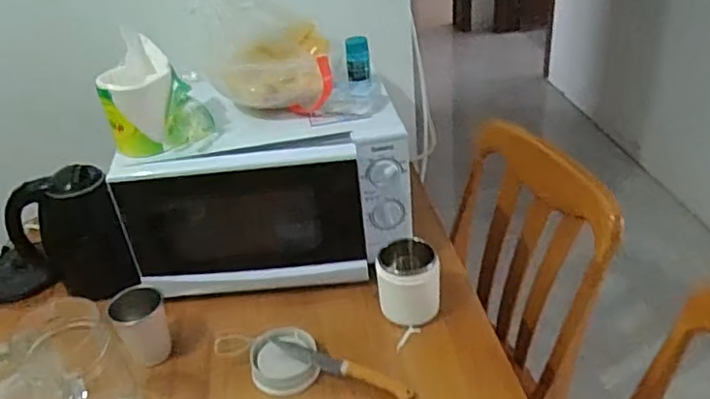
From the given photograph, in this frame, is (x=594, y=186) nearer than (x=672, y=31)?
Yes

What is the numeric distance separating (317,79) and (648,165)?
7.212 feet

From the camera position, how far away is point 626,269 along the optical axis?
2272 mm

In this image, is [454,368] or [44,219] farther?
[44,219]

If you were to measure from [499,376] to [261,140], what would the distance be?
486mm

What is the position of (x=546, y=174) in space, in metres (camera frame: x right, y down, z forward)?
(0.359, -0.047, 1.163)

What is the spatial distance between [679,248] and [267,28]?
185.7 centimetres

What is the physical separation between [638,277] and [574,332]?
127.9cm

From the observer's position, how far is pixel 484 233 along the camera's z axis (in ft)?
4.462

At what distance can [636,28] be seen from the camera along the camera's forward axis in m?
2.487

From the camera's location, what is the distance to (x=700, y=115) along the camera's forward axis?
2.375 m

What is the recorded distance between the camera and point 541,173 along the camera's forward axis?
1.174 meters

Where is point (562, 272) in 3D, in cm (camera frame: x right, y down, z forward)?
(39.4, 13.9, 118.4)

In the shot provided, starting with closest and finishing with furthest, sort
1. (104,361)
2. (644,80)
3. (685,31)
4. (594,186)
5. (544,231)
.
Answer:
(104,361)
(594,186)
(544,231)
(685,31)
(644,80)

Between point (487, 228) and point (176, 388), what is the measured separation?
766 mm

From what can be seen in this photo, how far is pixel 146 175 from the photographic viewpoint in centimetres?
90.8

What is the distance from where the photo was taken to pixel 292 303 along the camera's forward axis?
100.1 centimetres

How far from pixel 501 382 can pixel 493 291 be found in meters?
0.559

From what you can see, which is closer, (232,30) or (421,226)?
(232,30)

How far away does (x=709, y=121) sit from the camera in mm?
2349

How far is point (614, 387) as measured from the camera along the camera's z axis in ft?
5.612

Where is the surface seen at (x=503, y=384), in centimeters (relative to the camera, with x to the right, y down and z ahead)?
(19.4, 24.4, 81.6)

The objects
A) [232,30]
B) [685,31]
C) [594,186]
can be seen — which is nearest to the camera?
[232,30]
